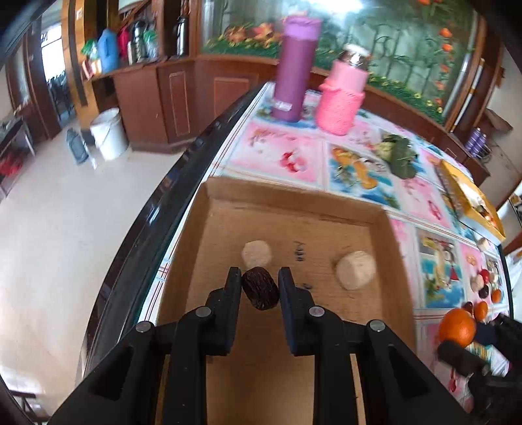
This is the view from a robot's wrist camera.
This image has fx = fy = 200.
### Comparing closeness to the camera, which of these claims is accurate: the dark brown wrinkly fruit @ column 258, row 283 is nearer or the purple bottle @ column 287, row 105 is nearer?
the dark brown wrinkly fruit is nearer

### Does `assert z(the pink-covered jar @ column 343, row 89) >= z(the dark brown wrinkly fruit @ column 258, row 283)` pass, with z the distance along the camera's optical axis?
yes

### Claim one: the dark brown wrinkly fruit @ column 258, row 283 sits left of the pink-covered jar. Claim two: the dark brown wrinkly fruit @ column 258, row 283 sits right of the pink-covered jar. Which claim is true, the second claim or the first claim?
the first claim

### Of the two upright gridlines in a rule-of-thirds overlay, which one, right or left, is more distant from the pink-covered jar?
left

